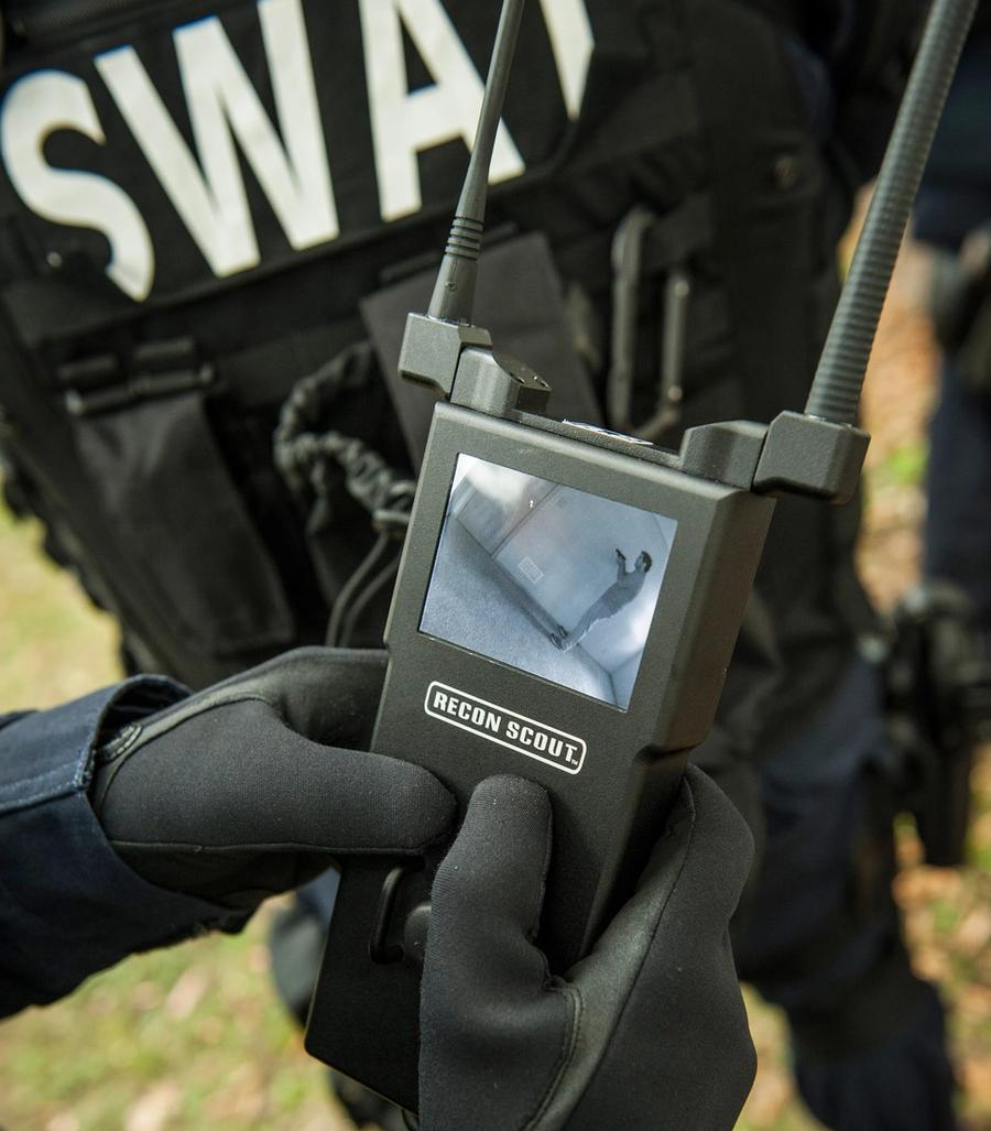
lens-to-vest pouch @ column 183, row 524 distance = 67 centimetres
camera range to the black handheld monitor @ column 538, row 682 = 50 centimetres
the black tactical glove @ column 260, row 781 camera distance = 53 centimetres
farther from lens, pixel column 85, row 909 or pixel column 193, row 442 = pixel column 193, row 442
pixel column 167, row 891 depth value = 56 centimetres
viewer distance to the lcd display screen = 51 centimetres
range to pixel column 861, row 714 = 88 centimetres
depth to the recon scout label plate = 51 centimetres
